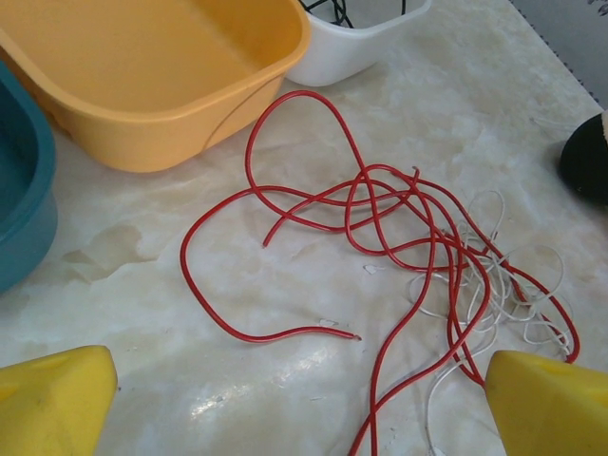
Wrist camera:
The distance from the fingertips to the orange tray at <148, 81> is 23 centimetres.
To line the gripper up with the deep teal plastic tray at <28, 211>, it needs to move 10 centimetres to the left.
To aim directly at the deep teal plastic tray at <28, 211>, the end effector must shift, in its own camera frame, up.
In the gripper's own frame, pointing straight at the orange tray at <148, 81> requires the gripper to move up.
